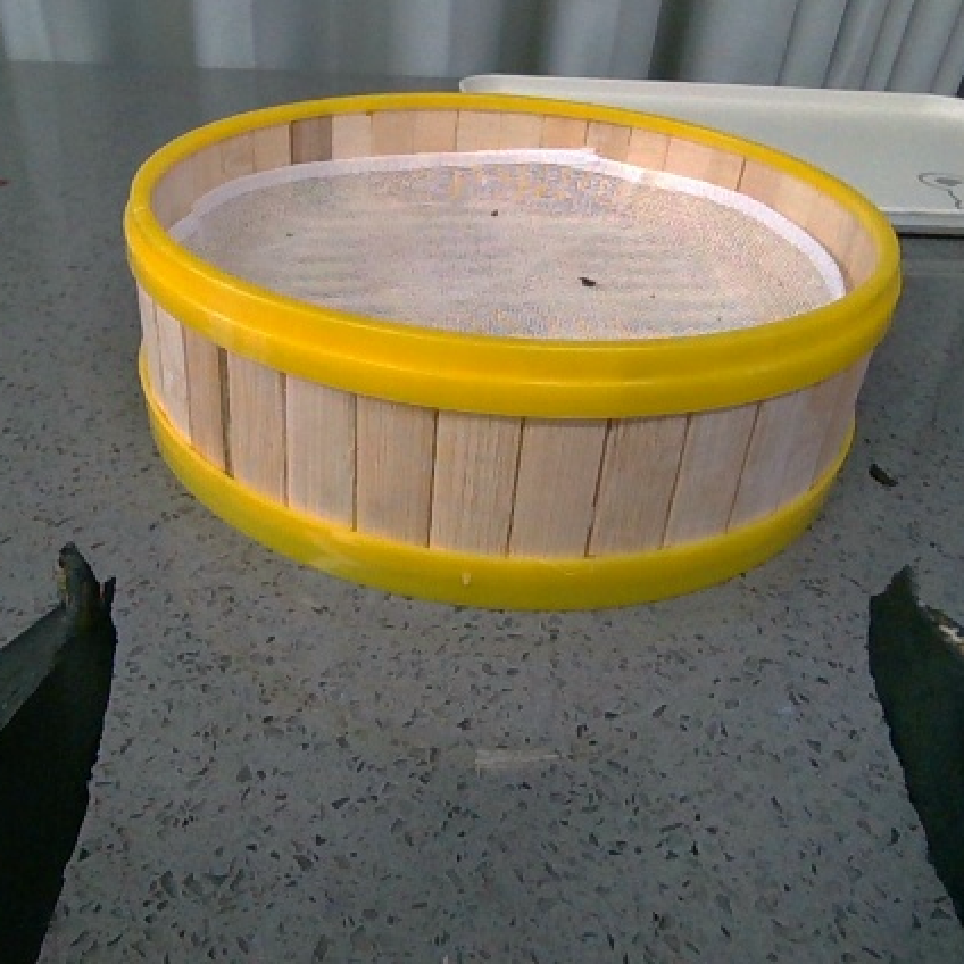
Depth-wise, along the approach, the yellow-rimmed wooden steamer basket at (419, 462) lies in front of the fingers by 86 millimetres.
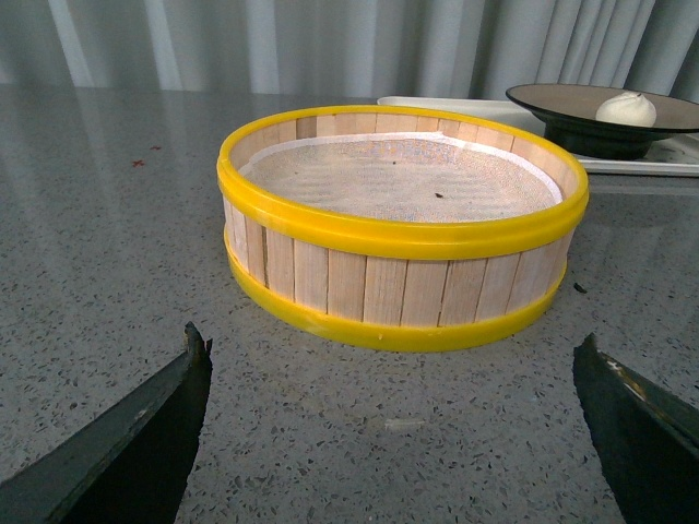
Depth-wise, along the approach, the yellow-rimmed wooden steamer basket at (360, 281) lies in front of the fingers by 87 millimetres.
